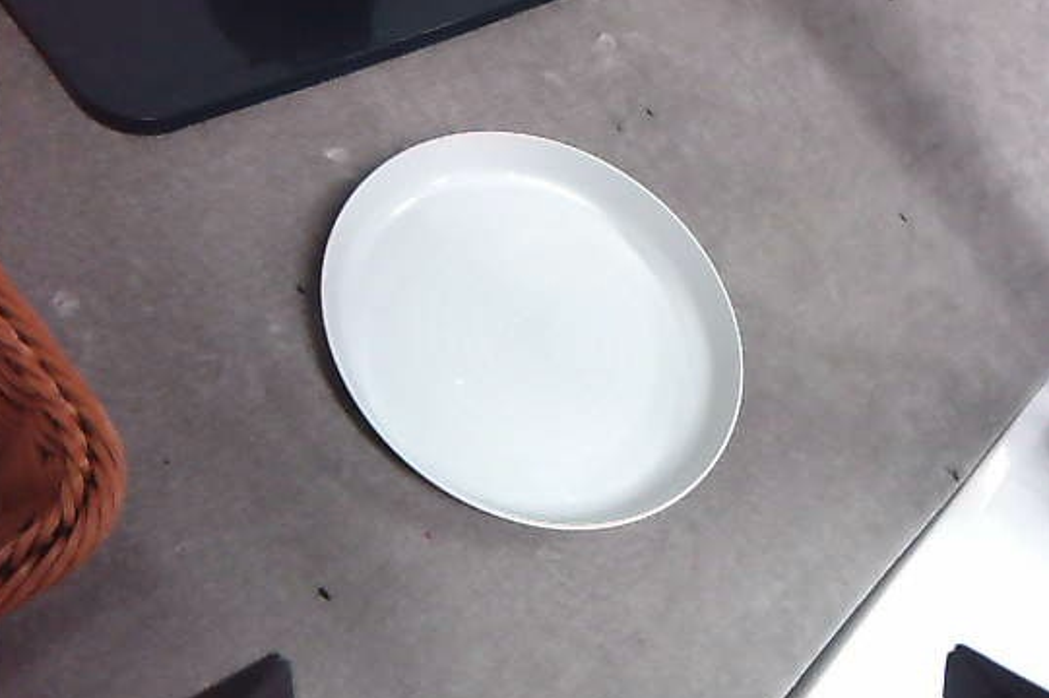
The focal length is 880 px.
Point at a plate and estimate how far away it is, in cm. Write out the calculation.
Location: (532, 326)
Edges: (372, 172), (690, 490)
Size in the image = √((690 - 372)² + (490 - 172)²) = 450 px
True size ≈ 18.8 cm
Distance = focal length × true size / size in the image = 880 × 18.8 / 450 = 36.8 cm
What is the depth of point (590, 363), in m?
0.392
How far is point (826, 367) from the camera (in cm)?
45.7
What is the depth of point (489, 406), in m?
0.364
